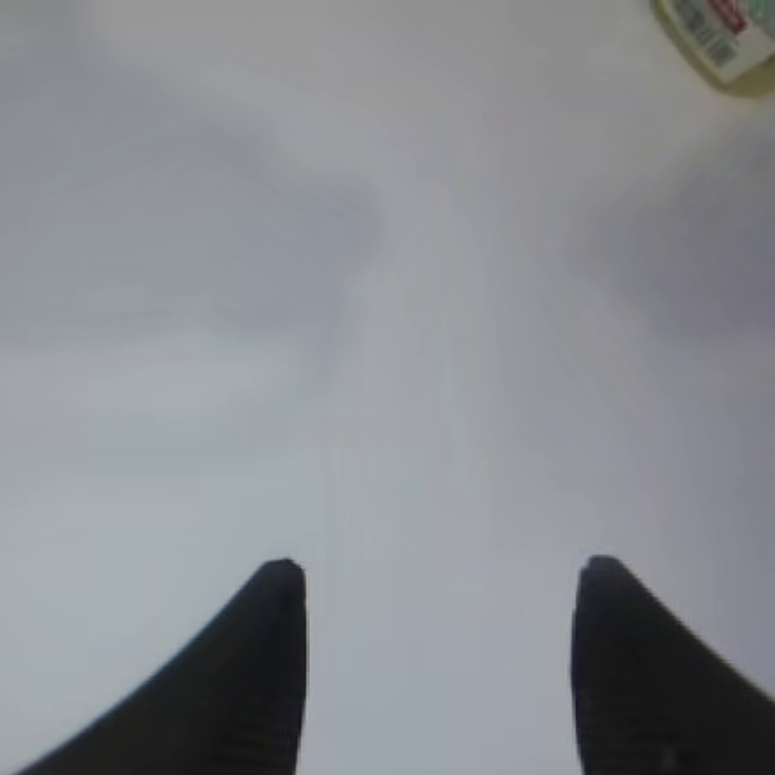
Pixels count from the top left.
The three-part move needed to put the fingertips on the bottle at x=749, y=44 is 8.2 cm to the right, 7.6 cm up and 14.6 cm forward.
